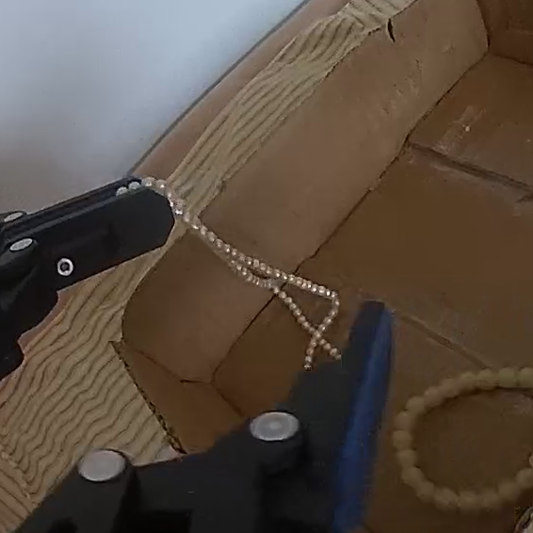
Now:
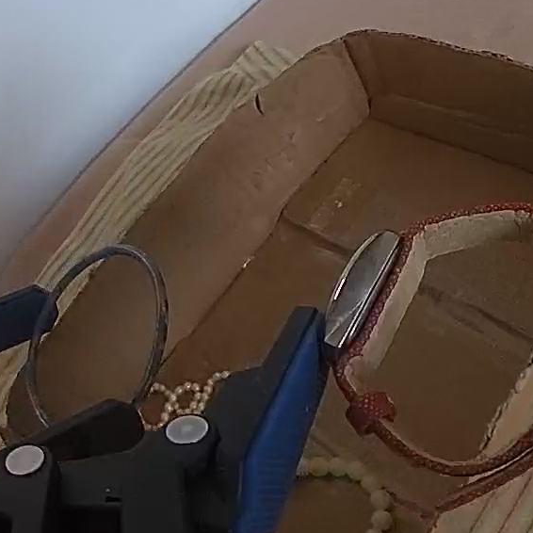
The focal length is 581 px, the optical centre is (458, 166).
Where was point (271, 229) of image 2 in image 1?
[397, 153]
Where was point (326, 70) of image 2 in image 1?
[452, 2]
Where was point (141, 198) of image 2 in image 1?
[253, 133]
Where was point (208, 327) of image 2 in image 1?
[335, 246]
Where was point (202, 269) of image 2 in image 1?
[331, 189]
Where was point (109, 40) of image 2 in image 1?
out of view
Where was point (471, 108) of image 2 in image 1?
out of view
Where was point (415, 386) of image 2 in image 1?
out of view
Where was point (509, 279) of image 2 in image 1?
out of view
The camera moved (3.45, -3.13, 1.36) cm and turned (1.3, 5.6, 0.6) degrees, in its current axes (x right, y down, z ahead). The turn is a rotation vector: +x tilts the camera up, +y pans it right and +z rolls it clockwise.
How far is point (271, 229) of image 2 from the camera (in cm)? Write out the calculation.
Match in image 1: (397, 153)
Lens distortion: too large to triangulate
Depth ≈ 28.6 cm
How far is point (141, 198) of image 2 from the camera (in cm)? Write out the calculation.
Match in image 1: (253, 133)
Lens distortion: too large to triangulate
Depth ≈ 32.4 cm
